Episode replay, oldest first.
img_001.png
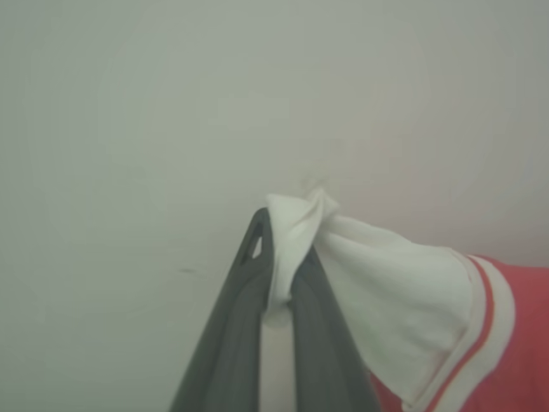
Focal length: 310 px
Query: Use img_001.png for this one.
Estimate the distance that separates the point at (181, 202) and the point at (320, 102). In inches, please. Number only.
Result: 5.7
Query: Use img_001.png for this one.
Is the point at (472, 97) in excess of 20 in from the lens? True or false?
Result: false
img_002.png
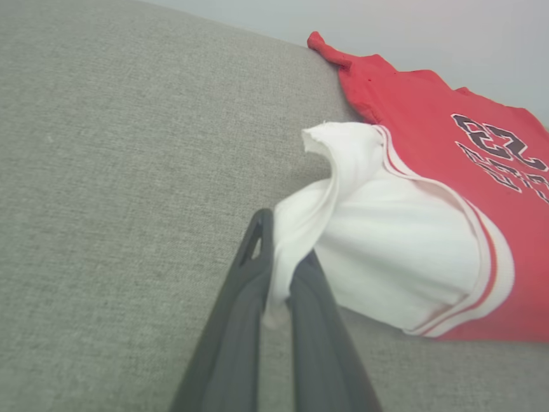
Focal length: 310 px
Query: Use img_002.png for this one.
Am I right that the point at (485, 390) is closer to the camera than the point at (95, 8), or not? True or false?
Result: true
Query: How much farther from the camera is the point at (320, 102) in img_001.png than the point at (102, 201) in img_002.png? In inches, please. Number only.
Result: 2.8
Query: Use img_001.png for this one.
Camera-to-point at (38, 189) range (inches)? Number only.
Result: 10.5
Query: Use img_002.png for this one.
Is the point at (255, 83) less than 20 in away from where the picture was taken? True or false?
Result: true
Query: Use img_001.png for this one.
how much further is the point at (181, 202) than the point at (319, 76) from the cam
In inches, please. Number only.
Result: 1.7
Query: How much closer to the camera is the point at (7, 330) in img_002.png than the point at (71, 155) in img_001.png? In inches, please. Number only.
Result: 5.1
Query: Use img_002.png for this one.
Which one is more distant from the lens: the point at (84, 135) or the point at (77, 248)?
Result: point at (84, 135)
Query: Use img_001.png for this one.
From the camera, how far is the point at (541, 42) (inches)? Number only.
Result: 8.6
